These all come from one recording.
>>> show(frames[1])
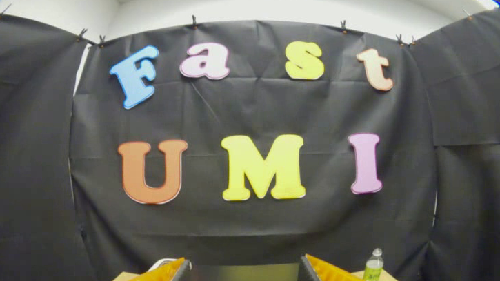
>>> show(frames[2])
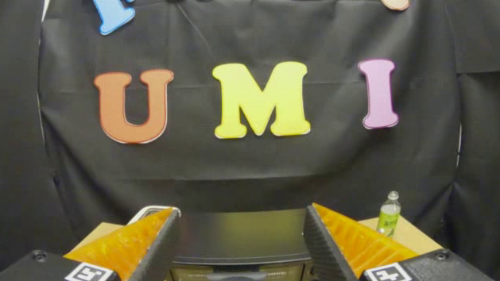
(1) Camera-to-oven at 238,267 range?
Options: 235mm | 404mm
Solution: 404mm
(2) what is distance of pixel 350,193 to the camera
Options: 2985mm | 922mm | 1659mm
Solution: 922mm
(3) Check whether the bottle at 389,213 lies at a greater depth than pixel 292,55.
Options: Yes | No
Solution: No
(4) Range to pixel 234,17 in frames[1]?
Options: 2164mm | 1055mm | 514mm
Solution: 1055mm
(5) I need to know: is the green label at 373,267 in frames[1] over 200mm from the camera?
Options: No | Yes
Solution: Yes
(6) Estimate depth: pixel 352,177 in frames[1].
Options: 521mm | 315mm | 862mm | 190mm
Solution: 862mm
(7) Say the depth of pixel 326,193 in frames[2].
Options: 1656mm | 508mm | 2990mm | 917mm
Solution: 917mm
